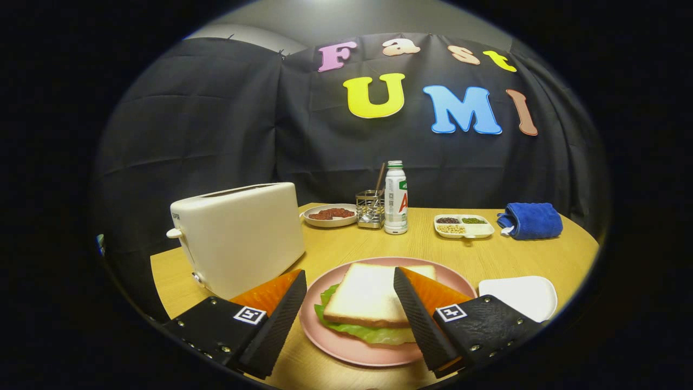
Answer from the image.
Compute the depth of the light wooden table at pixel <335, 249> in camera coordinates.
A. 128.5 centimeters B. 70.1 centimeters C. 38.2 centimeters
C
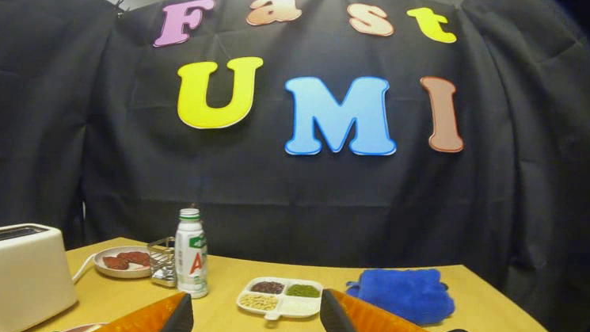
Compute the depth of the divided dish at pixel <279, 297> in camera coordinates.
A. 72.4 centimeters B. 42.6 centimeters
B
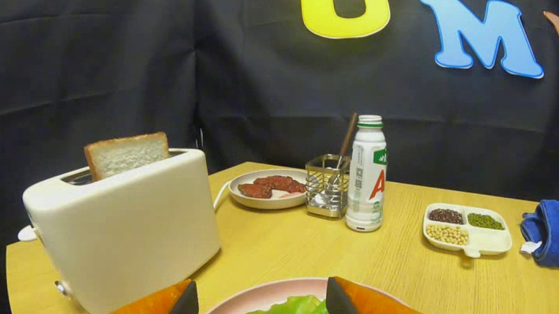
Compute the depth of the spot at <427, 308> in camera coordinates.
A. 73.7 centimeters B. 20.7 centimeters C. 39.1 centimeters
B
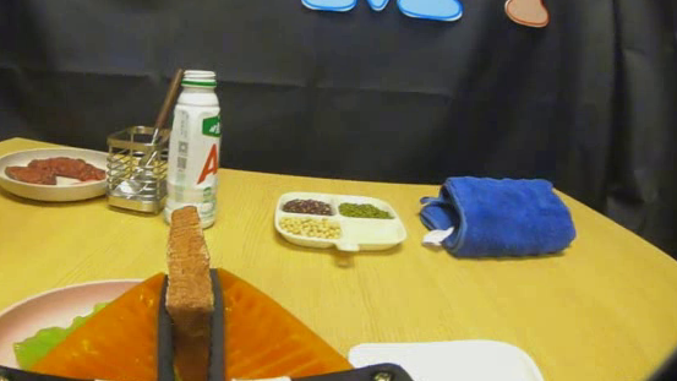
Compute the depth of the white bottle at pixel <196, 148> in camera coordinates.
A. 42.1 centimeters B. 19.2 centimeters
A
